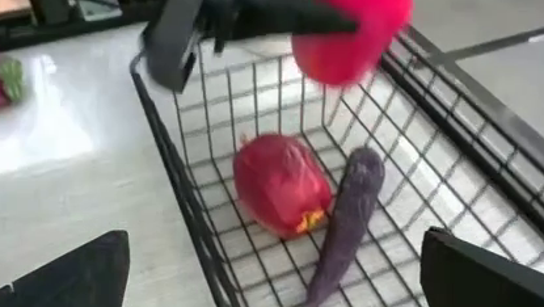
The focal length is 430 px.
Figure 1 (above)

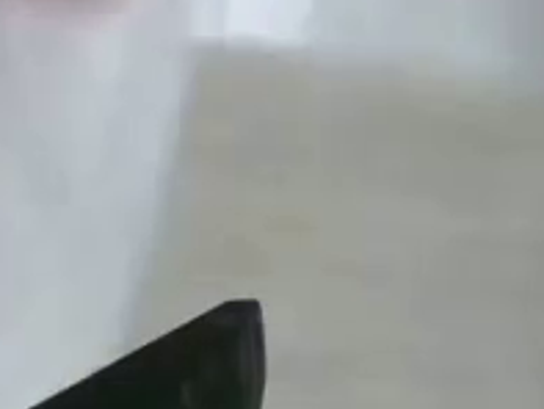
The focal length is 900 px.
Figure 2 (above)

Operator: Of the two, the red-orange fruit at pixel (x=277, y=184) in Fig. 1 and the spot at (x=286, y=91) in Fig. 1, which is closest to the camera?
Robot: The red-orange fruit at pixel (x=277, y=184) in Fig. 1 is closer.
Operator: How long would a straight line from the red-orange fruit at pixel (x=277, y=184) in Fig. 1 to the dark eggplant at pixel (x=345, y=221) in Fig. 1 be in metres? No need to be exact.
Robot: Around 0.07 m, point to point.
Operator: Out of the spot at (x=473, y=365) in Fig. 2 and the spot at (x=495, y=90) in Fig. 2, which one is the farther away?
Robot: The more distant is the spot at (x=495, y=90) in Fig. 2.
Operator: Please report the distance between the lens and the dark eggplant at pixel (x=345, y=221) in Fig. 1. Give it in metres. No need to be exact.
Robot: Looks like 0.35 m.
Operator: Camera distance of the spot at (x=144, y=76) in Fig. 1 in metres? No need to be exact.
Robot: About 0.48 m.
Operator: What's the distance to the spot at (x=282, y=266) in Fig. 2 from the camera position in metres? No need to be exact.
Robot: About 0.37 m.
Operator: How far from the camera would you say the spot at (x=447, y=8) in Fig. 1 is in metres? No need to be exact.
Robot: Maybe 2.32 m.
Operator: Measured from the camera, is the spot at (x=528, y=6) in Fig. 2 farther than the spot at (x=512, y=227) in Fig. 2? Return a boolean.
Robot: True
